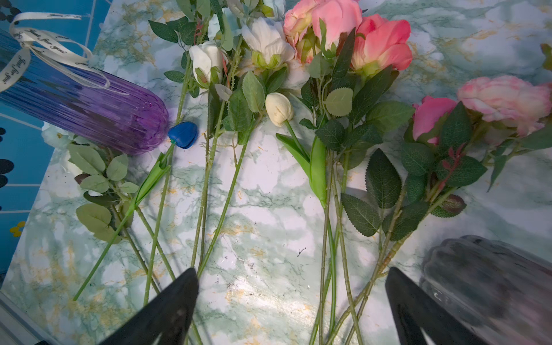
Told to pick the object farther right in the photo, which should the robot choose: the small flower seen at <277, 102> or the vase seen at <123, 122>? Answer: the small flower
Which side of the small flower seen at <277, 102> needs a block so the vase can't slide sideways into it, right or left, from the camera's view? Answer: left
